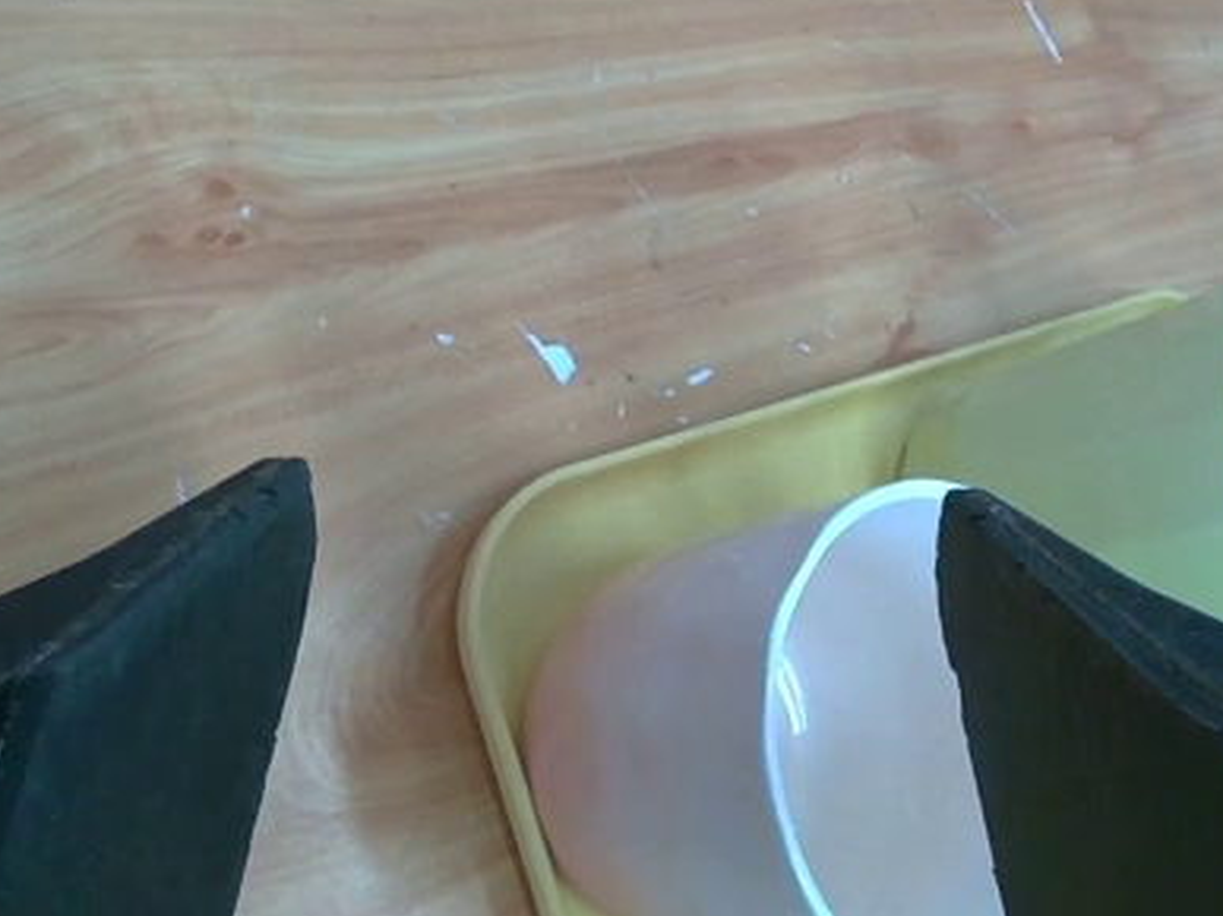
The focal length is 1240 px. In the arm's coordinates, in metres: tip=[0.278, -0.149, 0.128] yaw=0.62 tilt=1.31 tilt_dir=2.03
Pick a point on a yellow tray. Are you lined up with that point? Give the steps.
Yellow tray: at (602, 516)
Where the gripper would land if lowered straight down: (313, 629)
Error right in the image ≈ 0.063 m
Error up in the image ≈ 0.033 m
Image right, in the arm's axes = (cos(yaw), sin(yaw)) = (cos(0.62), sin(0.62)) = (0.814, 0.581)
Image up, in the arm's axes = (-sin(yaw), cos(yaw)) = (-0.581, 0.814)
Move = error right · image right + error up · image up = 0.063 · (0.814, 0.581) + 0.033 · (-0.581, 0.814) = (0.032, 0.063) m
New position = tip + move = (0.278, -0.149) + (0.032, 0.063) = (0.310, -0.086) m
Length of the move = √(0.032² + 0.063²) = 0.071 m
Lined up (within 0.02 m)? 0.071 ≥ 0.02, so no
